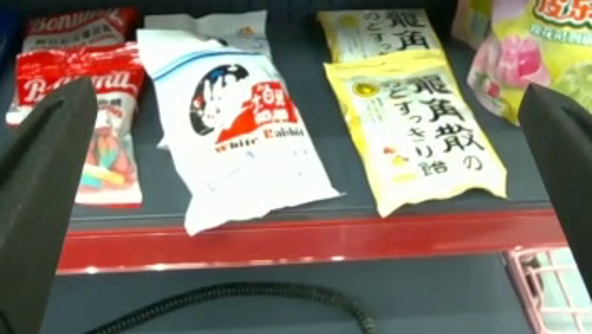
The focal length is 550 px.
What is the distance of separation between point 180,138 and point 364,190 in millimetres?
163

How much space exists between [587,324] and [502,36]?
1.670ft

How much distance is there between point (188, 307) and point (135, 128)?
1.212 feet

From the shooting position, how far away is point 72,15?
574 millimetres

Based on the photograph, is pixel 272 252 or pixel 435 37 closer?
pixel 272 252

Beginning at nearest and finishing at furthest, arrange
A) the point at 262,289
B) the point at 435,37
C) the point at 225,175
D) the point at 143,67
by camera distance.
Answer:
the point at 225,175
the point at 143,67
the point at 435,37
the point at 262,289

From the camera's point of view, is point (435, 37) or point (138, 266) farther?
point (435, 37)

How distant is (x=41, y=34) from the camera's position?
557mm

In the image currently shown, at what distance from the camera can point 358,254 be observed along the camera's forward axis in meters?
0.469

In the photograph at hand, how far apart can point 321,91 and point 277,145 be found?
117 mm

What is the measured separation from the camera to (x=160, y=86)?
1.527 feet

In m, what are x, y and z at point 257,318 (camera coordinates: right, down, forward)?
(-0.054, 0.208, 0.784)

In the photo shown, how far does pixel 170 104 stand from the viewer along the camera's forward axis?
1.529ft

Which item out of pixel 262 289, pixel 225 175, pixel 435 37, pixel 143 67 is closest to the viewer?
pixel 225 175

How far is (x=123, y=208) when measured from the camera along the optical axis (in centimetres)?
44.7

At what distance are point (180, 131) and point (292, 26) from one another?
21.6 centimetres

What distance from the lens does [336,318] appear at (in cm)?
78.8

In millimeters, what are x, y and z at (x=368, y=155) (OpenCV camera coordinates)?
(63, -11, 485)

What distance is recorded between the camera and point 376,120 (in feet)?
1.652

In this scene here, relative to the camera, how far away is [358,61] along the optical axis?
0.557 metres

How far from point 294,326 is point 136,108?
409mm

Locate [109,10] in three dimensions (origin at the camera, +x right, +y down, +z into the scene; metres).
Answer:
(-0.200, -0.168, 0.577)

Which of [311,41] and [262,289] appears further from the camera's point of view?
[262,289]
